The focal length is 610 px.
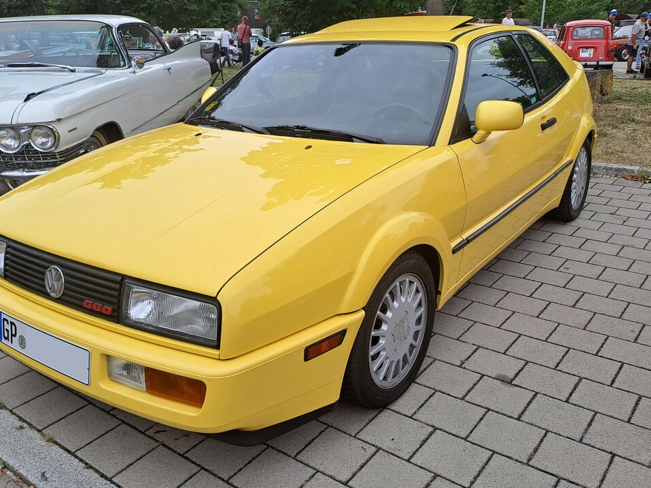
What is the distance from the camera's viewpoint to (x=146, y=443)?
2.46m

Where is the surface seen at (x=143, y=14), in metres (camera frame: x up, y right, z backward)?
(9.86, -7.84, -26.14)

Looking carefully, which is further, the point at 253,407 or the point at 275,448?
the point at 275,448

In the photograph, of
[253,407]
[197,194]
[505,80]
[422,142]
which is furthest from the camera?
[505,80]

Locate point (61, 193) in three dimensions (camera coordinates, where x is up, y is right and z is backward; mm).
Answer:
(218, -1131, -2587)

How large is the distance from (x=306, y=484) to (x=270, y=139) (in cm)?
164

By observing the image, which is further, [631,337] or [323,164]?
[631,337]

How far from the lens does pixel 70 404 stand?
2.69m

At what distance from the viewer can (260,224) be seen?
2.19 meters

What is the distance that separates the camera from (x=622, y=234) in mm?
4782

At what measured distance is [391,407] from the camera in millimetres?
2720

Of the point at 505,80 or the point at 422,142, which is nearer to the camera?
the point at 422,142

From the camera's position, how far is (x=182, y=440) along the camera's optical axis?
8.17 ft

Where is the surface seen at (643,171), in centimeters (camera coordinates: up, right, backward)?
(72, 316, -626)

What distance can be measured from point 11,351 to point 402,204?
168 cm

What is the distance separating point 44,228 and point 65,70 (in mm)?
3658

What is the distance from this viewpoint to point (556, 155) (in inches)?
166

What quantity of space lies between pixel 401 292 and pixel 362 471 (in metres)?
0.74

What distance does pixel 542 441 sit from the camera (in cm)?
250

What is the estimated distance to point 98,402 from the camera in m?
2.72

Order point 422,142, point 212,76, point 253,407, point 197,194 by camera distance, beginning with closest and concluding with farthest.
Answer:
1. point 253,407
2. point 197,194
3. point 422,142
4. point 212,76

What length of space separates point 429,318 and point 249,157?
3.69 feet

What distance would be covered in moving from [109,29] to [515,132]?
4252 millimetres
